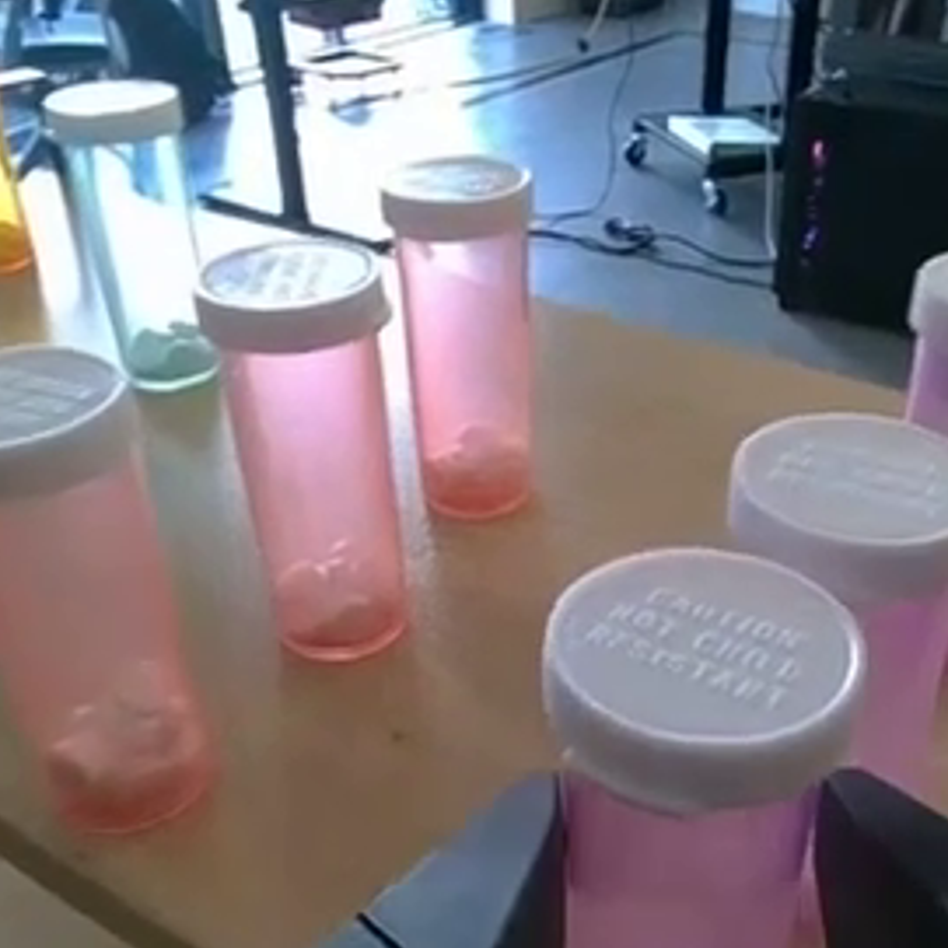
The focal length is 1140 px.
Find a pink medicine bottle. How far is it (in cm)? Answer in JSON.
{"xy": [292, 306], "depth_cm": 15.0}
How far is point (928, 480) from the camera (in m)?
0.115
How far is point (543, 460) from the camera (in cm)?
24.0
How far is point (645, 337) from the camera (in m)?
0.286
